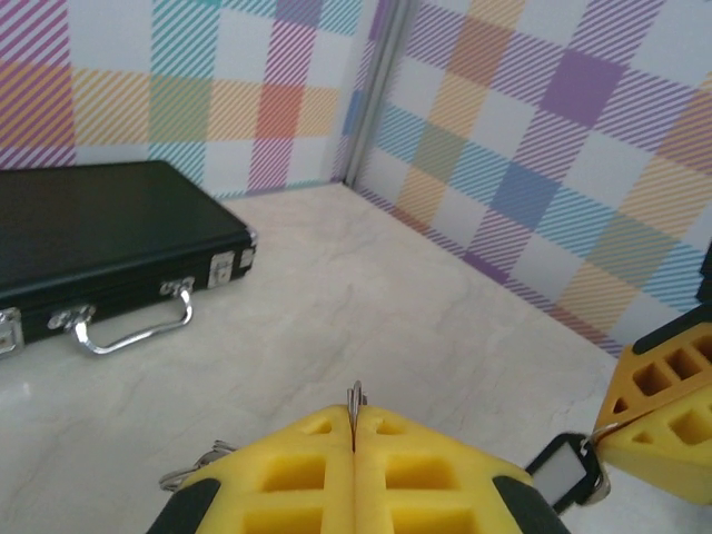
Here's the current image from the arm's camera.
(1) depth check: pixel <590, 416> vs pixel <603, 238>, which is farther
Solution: Pixel <603, 238> is further.
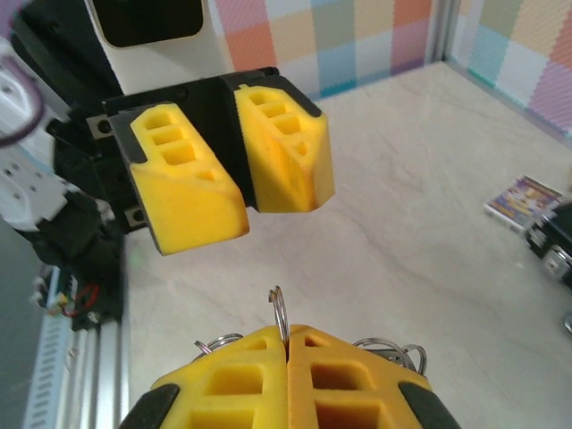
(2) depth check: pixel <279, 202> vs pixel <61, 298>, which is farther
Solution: Pixel <61, 298> is further.
